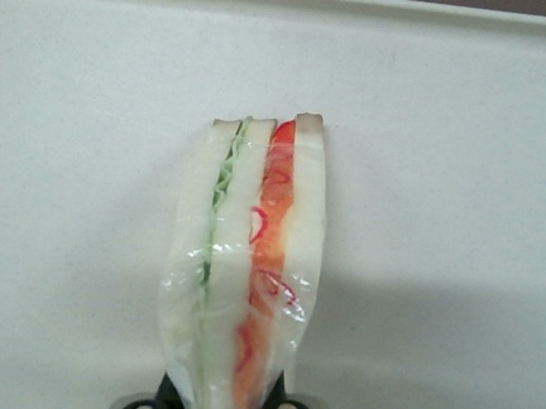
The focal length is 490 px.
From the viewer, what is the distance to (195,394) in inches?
4.85

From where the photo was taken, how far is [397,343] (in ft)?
0.686

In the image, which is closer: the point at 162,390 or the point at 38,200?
the point at 162,390

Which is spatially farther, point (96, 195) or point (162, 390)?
point (96, 195)

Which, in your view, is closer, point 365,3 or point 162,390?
point 162,390

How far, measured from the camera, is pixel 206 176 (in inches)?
6.78

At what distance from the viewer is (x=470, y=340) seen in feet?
0.688

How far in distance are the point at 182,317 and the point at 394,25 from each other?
0.152 metres

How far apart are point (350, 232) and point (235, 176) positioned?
0.064 m

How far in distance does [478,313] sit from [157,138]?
15.6 cm

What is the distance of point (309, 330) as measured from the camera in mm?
208

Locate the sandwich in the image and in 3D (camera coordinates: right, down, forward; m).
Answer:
(247,285), at (-0.007, 0.023, 0.140)

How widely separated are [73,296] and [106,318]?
0.017 m

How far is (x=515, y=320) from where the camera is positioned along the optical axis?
21.0 centimetres

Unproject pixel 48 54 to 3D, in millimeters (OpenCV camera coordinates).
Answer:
(-95, -63, 207)

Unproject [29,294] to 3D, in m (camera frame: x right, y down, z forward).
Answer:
(-0.104, 0.039, 0.206)

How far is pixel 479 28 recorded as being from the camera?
21.1 centimetres

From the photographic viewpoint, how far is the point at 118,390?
20.7 centimetres
